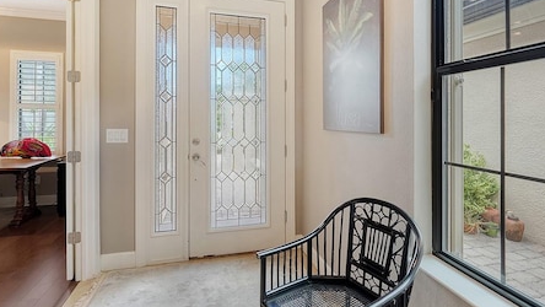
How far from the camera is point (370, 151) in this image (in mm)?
1834

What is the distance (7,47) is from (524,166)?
5.92 meters

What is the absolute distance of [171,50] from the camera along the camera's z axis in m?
2.62

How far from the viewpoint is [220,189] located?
2.87m

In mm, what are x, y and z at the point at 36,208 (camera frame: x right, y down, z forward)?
(-3118, 700, 4184)

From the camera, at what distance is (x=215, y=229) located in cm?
286

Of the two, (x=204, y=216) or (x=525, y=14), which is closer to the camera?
(x=525, y=14)

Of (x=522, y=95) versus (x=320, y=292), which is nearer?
(x=522, y=95)

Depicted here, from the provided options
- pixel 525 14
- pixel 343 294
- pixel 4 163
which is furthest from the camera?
pixel 4 163

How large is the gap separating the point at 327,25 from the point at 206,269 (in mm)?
2196

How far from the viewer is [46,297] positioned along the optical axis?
2.25m

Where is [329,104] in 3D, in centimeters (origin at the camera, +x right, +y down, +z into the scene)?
(44, -38, 231)

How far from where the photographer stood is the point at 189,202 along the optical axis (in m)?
2.77

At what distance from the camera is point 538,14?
39.8 inches

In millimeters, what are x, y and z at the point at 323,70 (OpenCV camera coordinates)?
(414, -676, 2412)

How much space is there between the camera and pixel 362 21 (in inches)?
70.2

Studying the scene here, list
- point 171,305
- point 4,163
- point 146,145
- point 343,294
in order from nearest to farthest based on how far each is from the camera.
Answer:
point 343,294, point 171,305, point 146,145, point 4,163

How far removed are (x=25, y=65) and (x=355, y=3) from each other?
491 centimetres

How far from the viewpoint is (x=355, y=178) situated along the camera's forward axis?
6.62ft

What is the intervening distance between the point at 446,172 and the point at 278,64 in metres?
1.85

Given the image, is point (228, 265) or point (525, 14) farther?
point (228, 265)

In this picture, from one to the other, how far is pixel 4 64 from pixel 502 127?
5.82 m

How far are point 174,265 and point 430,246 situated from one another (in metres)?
2.04
